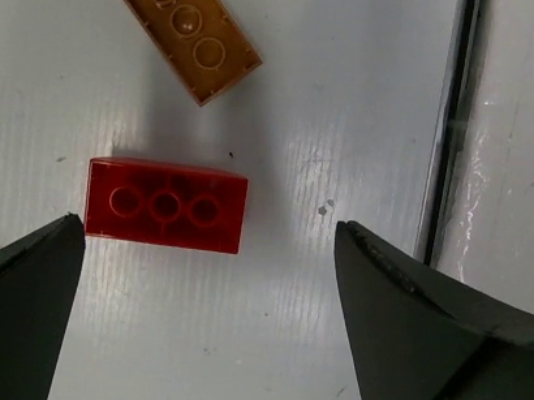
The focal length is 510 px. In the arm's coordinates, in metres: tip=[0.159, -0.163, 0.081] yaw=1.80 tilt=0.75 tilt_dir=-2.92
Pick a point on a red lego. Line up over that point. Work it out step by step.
Red lego: pixel (141, 200)
Going straight down, the gripper lands at: (213, 194)
Gap right in the image: about -0.029 m
Gap up in the image: about -0.002 m
Image right, in the arm's axes = (cos(yaw), sin(yaw)) = (cos(1.80), sin(1.80)) = (-0.227, 0.974)
Image up, in the arm's axes = (-sin(yaw), cos(yaw)) = (-0.974, -0.227)
Move = gap right * image right + gap up * image up = -0.029 * (-0.227, 0.974) + (-0.002) * (-0.974, -0.227) = (0.009, -0.028) m
New position = tip + move = (0.159, -0.163) + (0.009, -0.028) = (0.168, -0.191) m
Length of the move = sqrt(0.009^2 + (-0.028)^2) = 0.029 m
Lined up already (within 0.02 m)? 0.029 >= 0.02, so no
